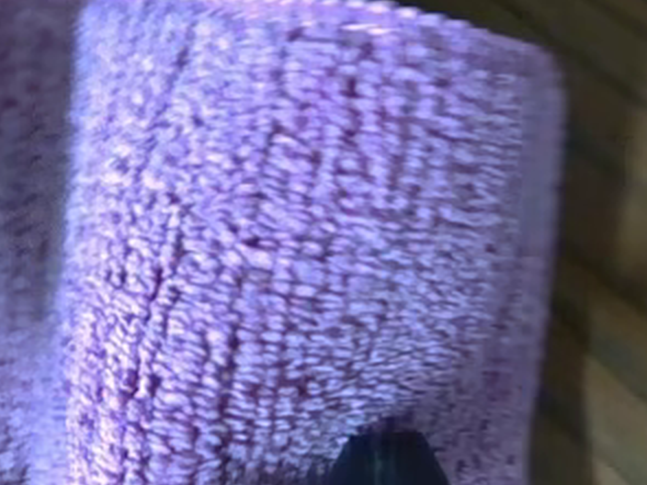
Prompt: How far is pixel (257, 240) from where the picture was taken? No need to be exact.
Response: 0.10 meters

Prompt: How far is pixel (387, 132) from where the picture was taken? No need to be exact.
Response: 0.10 meters

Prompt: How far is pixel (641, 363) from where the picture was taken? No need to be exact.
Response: 0.12 meters

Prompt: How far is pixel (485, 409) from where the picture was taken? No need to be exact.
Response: 0.11 meters

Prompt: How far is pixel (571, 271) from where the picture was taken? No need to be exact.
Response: 0.12 meters

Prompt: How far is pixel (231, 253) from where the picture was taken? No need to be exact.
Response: 0.10 meters

